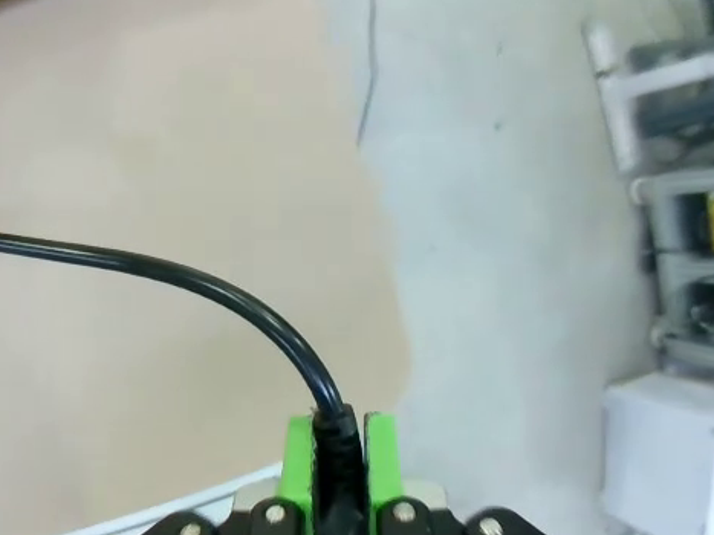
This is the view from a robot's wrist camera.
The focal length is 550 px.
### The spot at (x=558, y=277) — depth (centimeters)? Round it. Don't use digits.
One hundred sixty-two centimetres

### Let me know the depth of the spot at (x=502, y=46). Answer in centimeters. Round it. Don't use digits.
One hundred fifty-three centimetres

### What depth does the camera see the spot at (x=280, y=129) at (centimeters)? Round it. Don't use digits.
Forty-one centimetres

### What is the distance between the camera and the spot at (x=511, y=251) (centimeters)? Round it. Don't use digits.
One hundred fifty-six centimetres

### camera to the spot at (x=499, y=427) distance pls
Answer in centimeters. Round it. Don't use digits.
One hundred fifty-seven centimetres

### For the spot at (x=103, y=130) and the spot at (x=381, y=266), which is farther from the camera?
The spot at (x=381, y=266)

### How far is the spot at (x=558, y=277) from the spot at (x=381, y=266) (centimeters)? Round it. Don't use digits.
One hundred thirty-two centimetres

